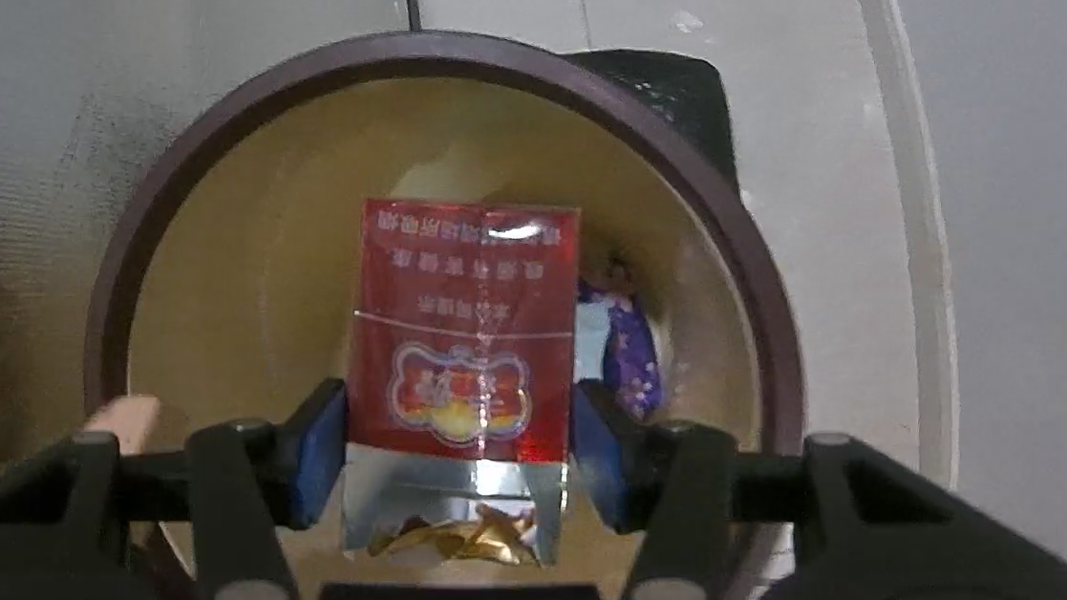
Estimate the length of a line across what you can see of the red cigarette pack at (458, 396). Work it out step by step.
True span ≈ 6.8 cm
Opposite edges: (452, 528), (468, 204)
Span in the image = sqrt((468 - 452)^2 + (528 - 204)^2) = 324 px
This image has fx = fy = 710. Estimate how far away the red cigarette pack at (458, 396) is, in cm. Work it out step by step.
Distance = focal length * true span / span in the image = 710 * 6.8 / 324 = 14.9 cm
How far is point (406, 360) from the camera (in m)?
0.141
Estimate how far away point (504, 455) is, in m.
0.136
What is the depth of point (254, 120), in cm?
24.3
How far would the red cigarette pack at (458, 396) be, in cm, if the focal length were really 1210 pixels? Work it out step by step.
Distance = focal length * true span / span in the image = 1210 * 6.8 / 324 = 25.4 cm
